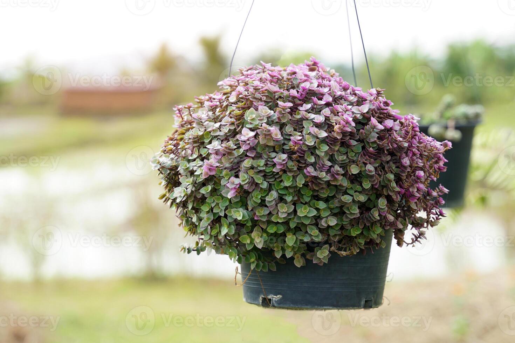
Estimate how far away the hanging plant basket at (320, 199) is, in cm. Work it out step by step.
Edge pixels: (152, 166), (445, 166)
Physical span ≈ 33.2 cm
Span in pixels = 445 - 152 = 293 px
Focal length ≈ 1320 px
Distance from the camera = focal length · physical span / span in pixels = 1320 · 33.2 / 293 = 149.6 cm
